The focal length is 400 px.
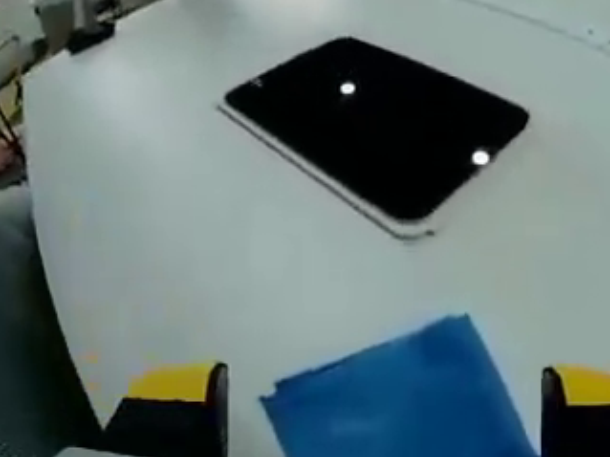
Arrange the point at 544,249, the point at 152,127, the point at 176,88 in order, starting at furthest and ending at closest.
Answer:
the point at 176,88
the point at 152,127
the point at 544,249

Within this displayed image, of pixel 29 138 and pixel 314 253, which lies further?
pixel 29 138

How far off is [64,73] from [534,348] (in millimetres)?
677

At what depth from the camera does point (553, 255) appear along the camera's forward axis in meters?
0.20

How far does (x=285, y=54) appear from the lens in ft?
1.32

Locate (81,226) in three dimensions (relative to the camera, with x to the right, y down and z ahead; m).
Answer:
(-0.177, 0.003, 0.283)

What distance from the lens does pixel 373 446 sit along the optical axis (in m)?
0.15

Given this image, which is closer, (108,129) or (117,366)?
(117,366)

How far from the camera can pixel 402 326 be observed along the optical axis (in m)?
0.19

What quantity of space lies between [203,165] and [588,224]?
274mm

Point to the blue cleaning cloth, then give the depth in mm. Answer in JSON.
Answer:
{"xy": [400, 436], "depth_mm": 148}

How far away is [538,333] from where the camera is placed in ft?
0.57

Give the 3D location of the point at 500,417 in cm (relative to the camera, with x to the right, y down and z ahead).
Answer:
(7.8, 8.2, 14.2)

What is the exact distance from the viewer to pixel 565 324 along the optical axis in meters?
0.17

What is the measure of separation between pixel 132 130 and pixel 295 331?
26.4cm

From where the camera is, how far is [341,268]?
0.727 feet

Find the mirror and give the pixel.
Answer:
[377, 130]

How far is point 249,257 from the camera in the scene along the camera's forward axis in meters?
0.24
